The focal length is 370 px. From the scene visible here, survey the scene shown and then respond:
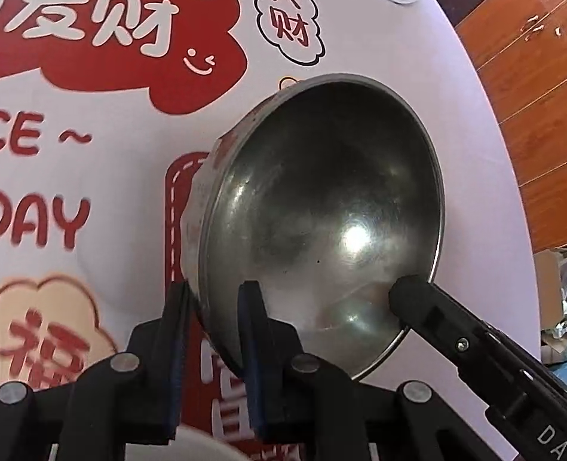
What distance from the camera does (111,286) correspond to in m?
0.190

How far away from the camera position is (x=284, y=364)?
83 mm

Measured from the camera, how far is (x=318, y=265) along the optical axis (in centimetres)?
15.4

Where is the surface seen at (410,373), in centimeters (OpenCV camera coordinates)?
(11.3, 12.1, 28.5)

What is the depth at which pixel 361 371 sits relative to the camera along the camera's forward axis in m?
0.150

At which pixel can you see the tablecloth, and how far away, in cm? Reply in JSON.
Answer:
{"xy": [89, 177], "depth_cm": 19.9}

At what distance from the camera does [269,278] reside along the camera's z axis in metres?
0.144

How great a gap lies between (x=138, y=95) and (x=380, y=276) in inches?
7.71

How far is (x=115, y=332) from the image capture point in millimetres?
184

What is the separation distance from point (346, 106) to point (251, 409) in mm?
108

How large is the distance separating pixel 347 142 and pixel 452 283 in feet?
0.858

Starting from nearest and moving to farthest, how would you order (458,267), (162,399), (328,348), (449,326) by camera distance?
(162,399) < (449,326) < (328,348) < (458,267)

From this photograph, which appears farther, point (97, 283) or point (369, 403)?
point (97, 283)

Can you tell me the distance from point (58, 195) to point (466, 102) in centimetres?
53.1

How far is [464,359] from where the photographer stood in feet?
0.400

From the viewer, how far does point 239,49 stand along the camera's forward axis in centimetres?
28.7

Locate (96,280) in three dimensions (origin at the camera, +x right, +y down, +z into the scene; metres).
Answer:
(-0.104, 0.030, 0.186)

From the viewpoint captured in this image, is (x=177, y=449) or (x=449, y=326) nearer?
(x=449, y=326)
